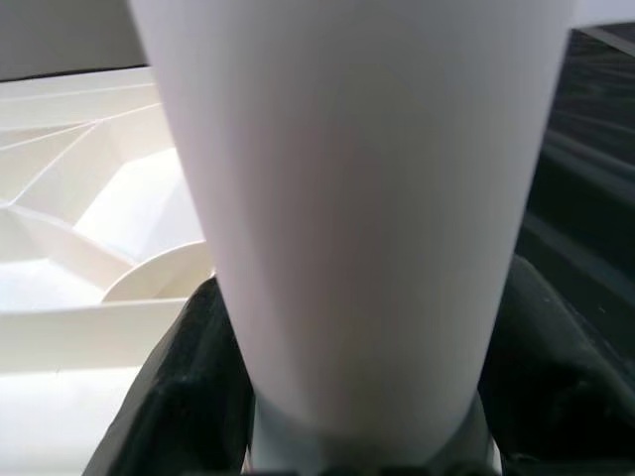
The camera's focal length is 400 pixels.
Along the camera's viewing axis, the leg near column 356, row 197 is 0.049 m out.
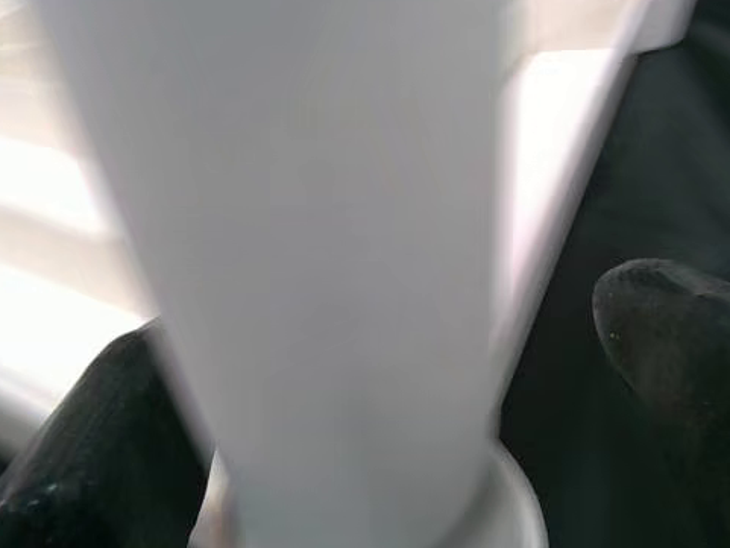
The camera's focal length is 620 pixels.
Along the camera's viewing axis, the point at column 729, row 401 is 0.071 m out.
